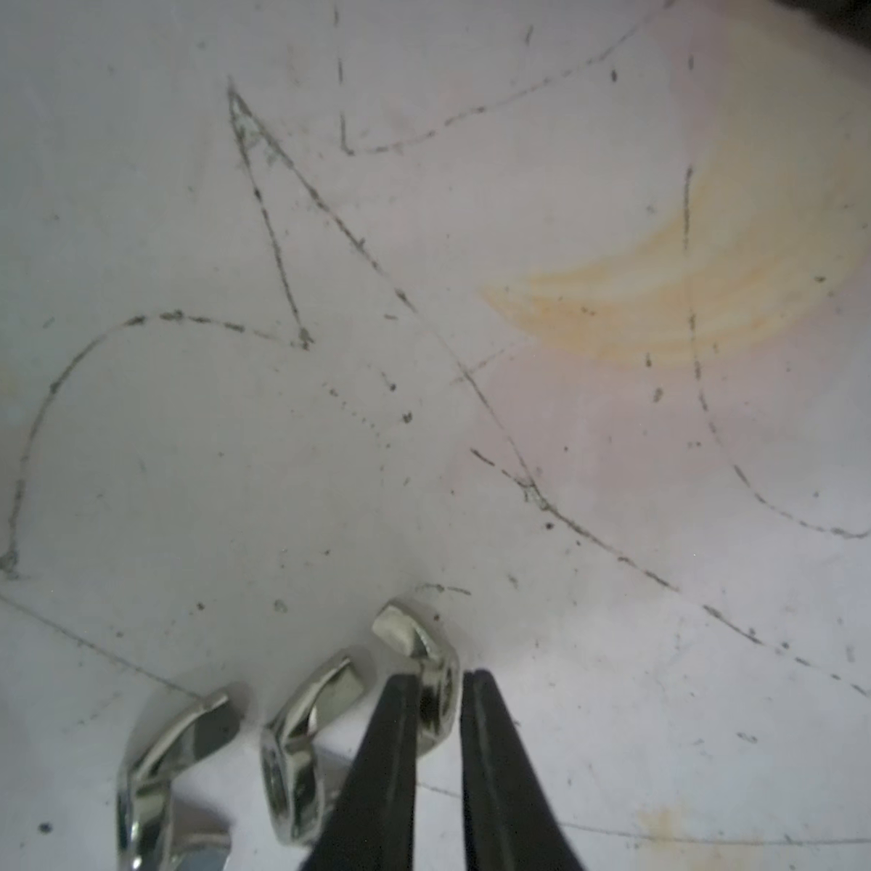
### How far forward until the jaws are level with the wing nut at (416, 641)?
0.015 metres

